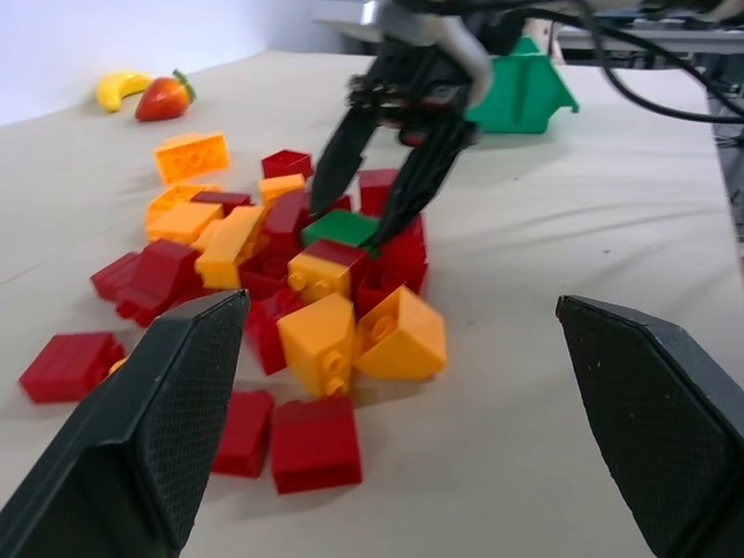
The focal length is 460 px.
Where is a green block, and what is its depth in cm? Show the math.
Position in the image: (344, 227)
Edges: (306, 227), (376, 229)
Apparent size = √((376 − 306)² + (229 − 227)²) = 70 px
Real size ≈ 3.8 cm
Depth = focal length × real size ÷ apparent size = 460 × 3.8 ÷ 70 = 25.0 cm
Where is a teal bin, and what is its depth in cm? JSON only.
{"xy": [528, 92], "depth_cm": 43.7}
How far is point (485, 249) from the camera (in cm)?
28.4
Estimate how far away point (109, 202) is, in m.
0.364
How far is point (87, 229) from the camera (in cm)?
32.9
